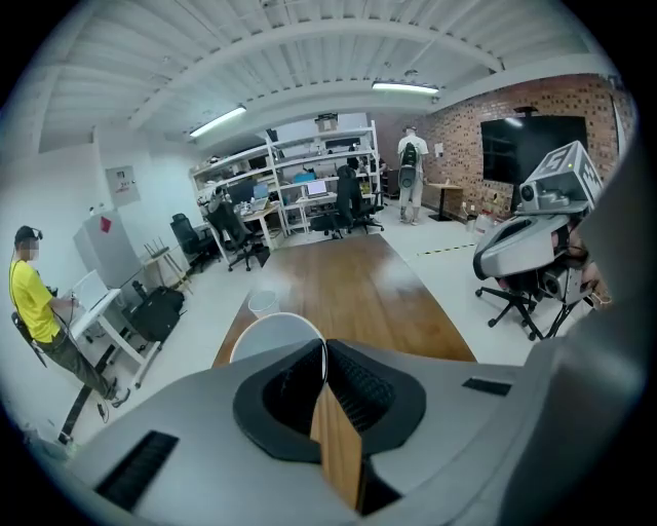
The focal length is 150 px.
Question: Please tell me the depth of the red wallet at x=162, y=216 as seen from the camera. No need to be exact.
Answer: The camera can't see the red wallet from here.

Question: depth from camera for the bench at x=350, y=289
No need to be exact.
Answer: About 0.5 m.

